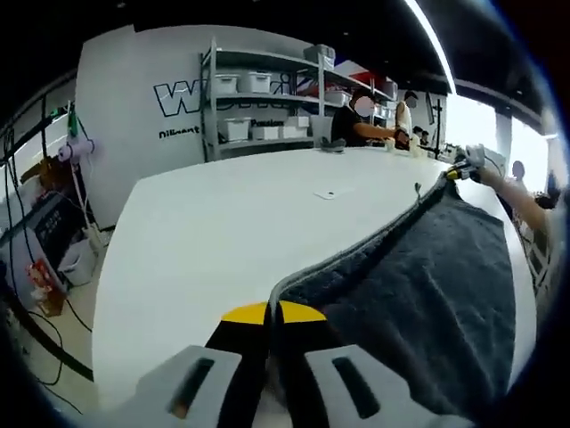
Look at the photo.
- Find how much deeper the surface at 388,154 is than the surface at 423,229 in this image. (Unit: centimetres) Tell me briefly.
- Depth difference is 85.6 cm.
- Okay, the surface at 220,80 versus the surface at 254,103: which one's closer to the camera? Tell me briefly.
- The surface at 220,80.
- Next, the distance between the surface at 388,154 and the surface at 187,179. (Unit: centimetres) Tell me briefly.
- It comes to 122.9 cm.
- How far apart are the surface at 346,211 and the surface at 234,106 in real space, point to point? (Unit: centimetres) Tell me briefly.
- Around 256.4 cm.
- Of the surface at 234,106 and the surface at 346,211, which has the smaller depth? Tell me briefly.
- The surface at 346,211 is closest.
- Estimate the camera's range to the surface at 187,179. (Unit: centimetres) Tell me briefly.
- Maybe 56.4 cm.
